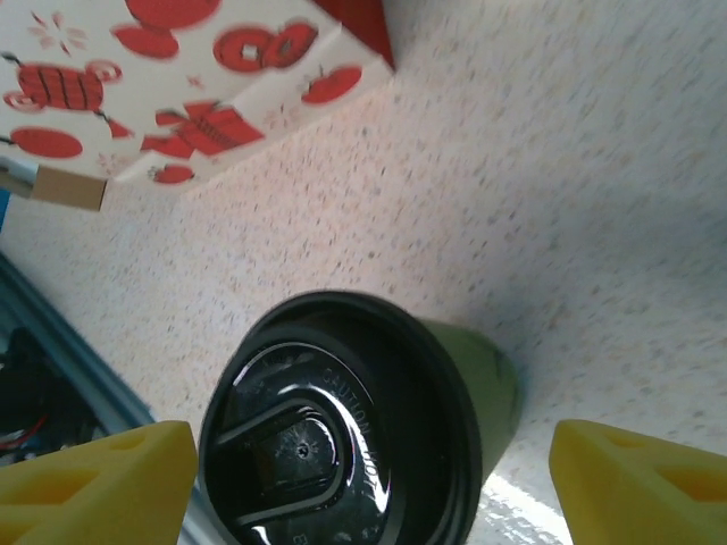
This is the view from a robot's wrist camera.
fingertip offset to the red-and-white printed paper bag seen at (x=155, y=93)	left by 114 millimeters, up by 56 millimeters and forward by 184 millimeters
TCP to the black lid along tool axis	13 millimeters
TCP lateral offset to the black lid	left by 7 millimeters
